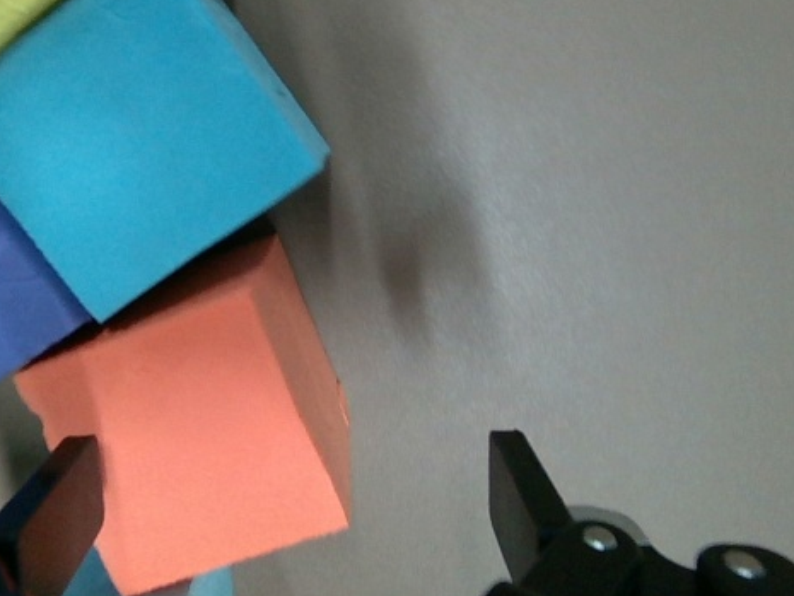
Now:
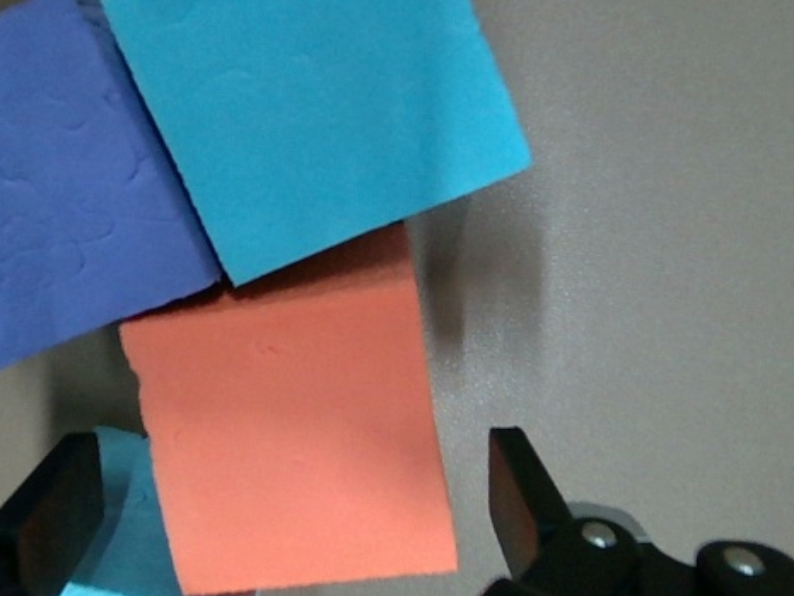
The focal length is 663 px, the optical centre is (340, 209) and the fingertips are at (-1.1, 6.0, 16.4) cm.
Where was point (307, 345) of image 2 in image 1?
[172, 360]
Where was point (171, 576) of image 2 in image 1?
[107, 583]
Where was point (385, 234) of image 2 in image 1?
[236, 251]
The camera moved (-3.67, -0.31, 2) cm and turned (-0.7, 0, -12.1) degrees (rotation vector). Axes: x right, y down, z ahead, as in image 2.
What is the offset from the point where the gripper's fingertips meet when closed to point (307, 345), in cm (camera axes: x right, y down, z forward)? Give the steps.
Match in image 1: (172, 360)
Lens distortion: small
With the camera's turn undone = (172, 360) rotated by (0.7, 0, 12.1) degrees = (145, 313)
Shift in x = 145 − 307 = -162 px
Pixels from centre = 145 − 340 = -195 px
Depth = (focal length × move right − pixels from centre × move ahead) / shift = (663 × (-3.67) − (-195) × 2) / (-162) = (-2433.21 − (-390)) / (-162) = -2043.21 / (-162) = 12.6 cm
Right of the camera = (x − centre x) × depth / focal length = (307 − 340) × 12.6 / 663 = -0.6 cm
Down from the camera = (y − centre y) × depth / focal length = (345 − 209) × 12.6 / 663 = 2.6 cm
Offset = (right, down, depth) − fingertips = (-0.6, 2.6, 12.6) − (-1.1, 6.0, 16.4) = (0.5, -3.4, -3.8) cm
Is that point where the fingertips would close? no
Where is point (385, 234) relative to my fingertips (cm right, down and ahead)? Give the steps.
Match in image 1: (236, 251)
Lens distortion: small
With the camera's turn undone = (236, 251) rotated by (0.7, 0, 12.1) degrees = (230, 220)
Shift in x = 230 − 385 = -155 px
Pixels from centre = 230 − 340 = -110 px
Depth = (focal length × move right − pixels from centre × move ahead) / shift = (663 × (-3.67) − (-110) × 2) / (-155) = (-2433.21 − (-220)) / (-155) = -2213.21 / (-155) = 14.3 cm
Right of the camera = (x − centre x) × depth / focal length = (385 − 340) × 14.3 / 663 = 1.0 cm
Down from the camera = (y − centre y) × depth / focal length = (234 − 209) × 14.3 / 663 = 0.5 cm
Offset = (right, down, depth) − fingertips = (1.0, 0.5, 14.3) − (-1.1, 6.0, 16.4) = (2.1, -5.5, -2.1) cm
Is that point where the fingertips would close? no
